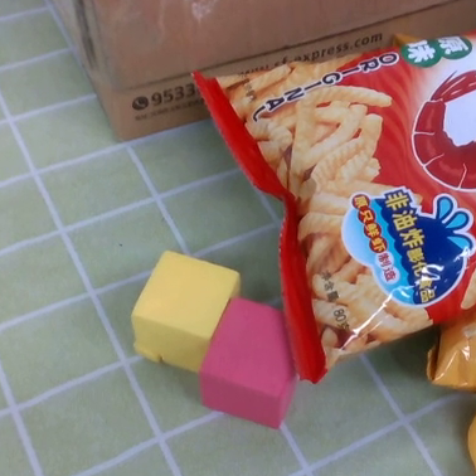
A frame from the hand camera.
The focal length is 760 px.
Question: What gripper opening do I need for the pink block @ x=248, y=377? Use mm.
Answer: 38

Question: How wide does the yellow cube @ x=187, y=294 measure? Use mm.
Answer: 36

Question: How far would I have to move to get from the yellow cube @ x=187, y=294 to the pink block @ x=248, y=377 in a straight line? Use mm.
Answer: 47

Question: how long the yellow cube @ x=187, y=294 is? Use mm.
Answer: 52

